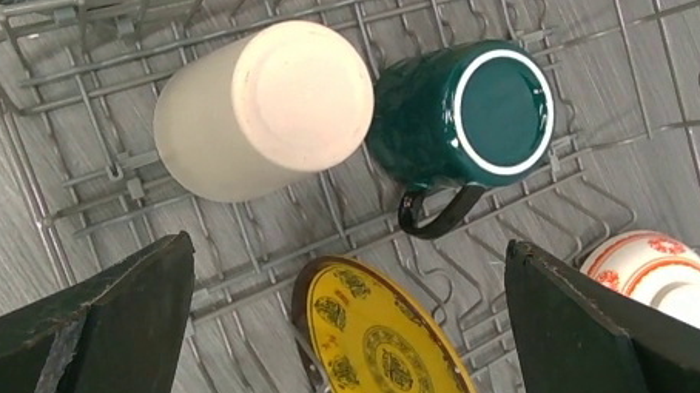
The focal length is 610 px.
If x were measured leftward from the right edge, which of the dark teal mug and the image centre would have the higher x, the object or the centre?
A: the centre B: the object
A
Were the dark teal mug exchanged with an item placed at the very middle of the picture, in which direction, right or left, would the dark teal mug be carried?
A: right B: left
B
